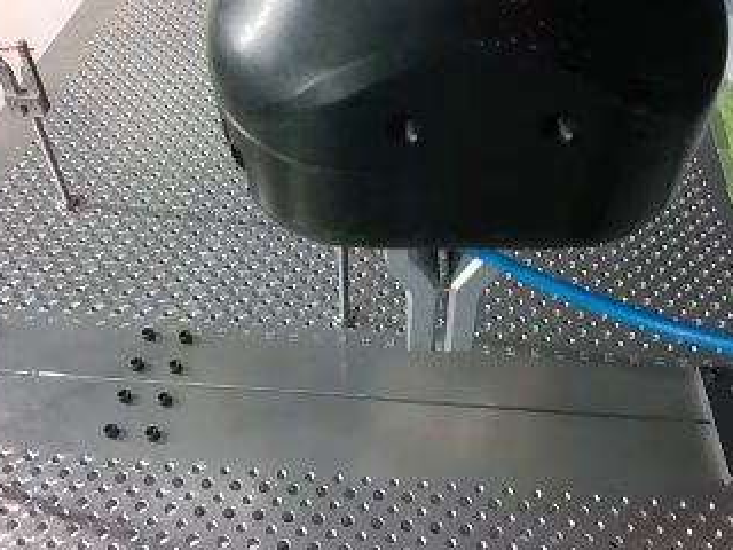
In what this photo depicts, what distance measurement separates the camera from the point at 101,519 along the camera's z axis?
470mm

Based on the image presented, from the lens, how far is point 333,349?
57.1 centimetres

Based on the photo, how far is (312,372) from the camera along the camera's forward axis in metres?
0.555

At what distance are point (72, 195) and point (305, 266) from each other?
25.0cm

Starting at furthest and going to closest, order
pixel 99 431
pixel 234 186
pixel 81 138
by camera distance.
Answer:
pixel 81 138
pixel 234 186
pixel 99 431

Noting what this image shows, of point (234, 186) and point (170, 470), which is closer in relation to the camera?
point (170, 470)

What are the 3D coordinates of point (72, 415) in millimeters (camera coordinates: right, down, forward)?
(-220, 106, 527)

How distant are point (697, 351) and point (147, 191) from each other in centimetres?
53.2

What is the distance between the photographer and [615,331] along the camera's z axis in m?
0.586

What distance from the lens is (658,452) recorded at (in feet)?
1.659

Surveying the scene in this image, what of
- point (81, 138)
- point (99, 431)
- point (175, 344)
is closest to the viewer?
point (99, 431)

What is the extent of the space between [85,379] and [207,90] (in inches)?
16.09

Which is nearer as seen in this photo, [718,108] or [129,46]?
[718,108]

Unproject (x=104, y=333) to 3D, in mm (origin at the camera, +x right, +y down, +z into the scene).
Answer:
(-216, 48, 582)

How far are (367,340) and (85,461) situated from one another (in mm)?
230

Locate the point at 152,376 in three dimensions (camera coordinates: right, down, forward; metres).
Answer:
(-0.168, 0.080, 0.551)

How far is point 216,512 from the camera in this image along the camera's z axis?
47.4 centimetres

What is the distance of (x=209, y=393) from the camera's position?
542mm

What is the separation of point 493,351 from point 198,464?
248 millimetres

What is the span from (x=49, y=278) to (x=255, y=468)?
10.70 inches

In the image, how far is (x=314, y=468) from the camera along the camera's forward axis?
19.61 inches

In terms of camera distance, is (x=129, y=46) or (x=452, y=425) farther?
(x=129, y=46)

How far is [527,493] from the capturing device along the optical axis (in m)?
0.483
